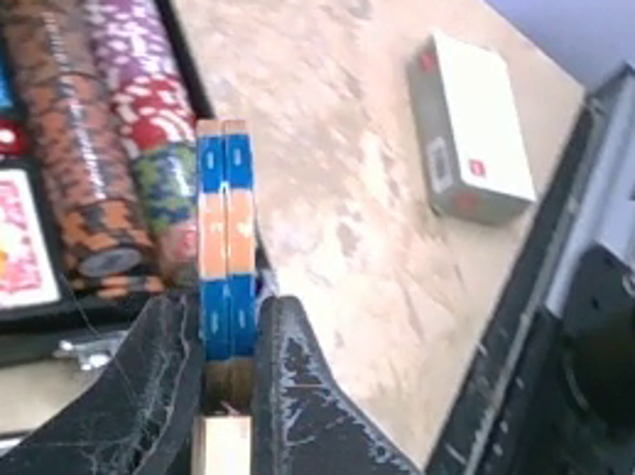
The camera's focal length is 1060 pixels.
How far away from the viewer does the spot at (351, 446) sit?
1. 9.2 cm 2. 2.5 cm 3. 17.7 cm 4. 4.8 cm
1. 9.2 cm

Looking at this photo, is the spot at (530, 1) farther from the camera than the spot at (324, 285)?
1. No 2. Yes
2. Yes

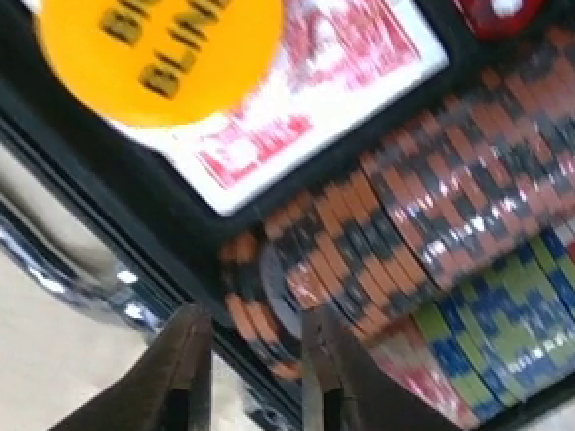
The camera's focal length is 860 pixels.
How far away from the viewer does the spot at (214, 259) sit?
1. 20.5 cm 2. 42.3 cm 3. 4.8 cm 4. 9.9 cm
1. 20.5 cm

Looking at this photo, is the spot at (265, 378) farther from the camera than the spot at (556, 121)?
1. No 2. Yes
2. Yes

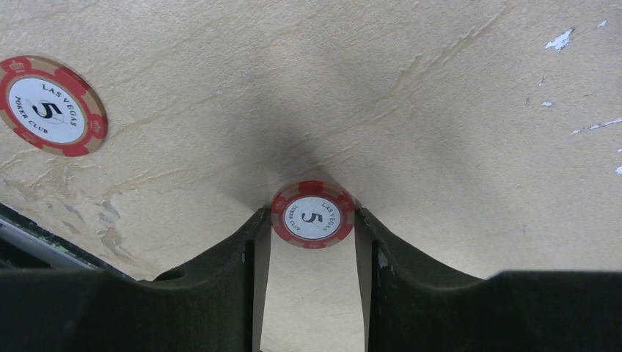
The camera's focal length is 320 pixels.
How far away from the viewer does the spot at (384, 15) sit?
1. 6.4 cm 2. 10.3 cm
2. 10.3 cm

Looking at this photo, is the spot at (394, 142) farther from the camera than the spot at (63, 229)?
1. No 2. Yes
1. No

